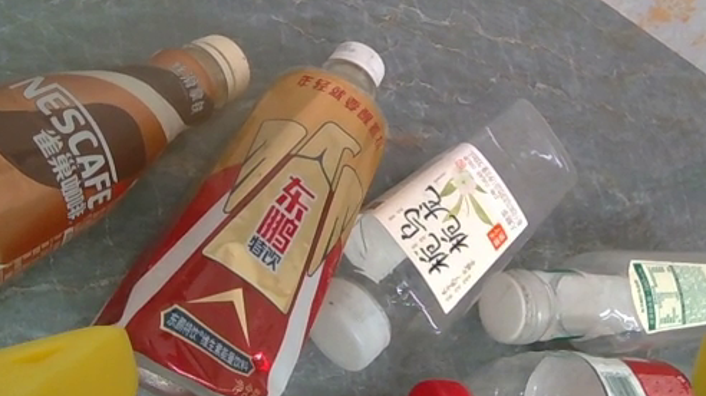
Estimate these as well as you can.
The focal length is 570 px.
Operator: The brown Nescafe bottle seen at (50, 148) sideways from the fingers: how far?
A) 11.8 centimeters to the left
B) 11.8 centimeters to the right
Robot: A) 11.8 centimeters to the left
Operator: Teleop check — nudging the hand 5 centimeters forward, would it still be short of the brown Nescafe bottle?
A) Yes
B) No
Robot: A) Yes
